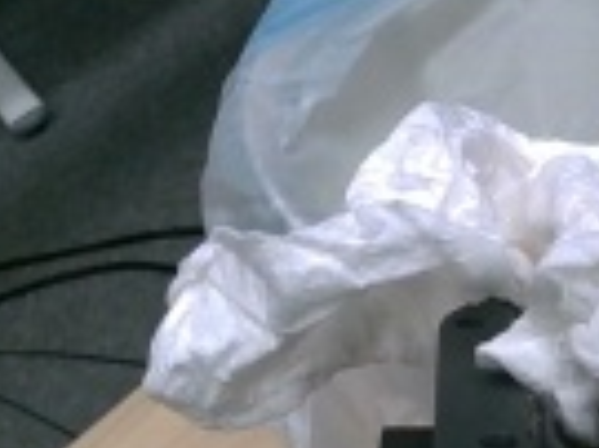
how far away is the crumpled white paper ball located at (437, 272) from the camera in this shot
Its depth is about 10.9 centimetres.
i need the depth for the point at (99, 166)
Estimated at 164.2 centimetres.
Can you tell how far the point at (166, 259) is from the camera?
Looks like 146.1 centimetres.
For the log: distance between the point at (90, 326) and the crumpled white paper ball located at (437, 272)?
Just about 136.4 centimetres.
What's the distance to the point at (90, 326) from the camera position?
143.1 centimetres.
